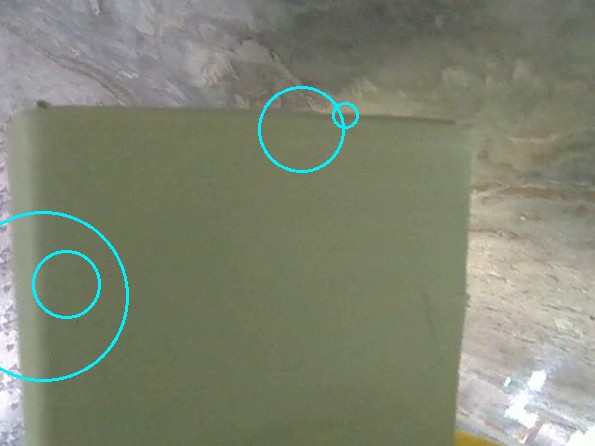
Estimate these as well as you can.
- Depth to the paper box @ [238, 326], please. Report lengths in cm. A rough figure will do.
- 5 cm
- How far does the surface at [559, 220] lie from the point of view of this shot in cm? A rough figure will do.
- 10 cm
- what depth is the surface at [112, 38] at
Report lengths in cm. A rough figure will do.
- 17 cm
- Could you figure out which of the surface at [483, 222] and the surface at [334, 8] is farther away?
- The surface at [483, 222]
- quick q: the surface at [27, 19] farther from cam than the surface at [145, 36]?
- Yep
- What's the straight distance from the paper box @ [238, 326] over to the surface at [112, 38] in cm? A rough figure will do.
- 15 cm
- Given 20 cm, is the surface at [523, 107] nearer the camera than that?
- Yep
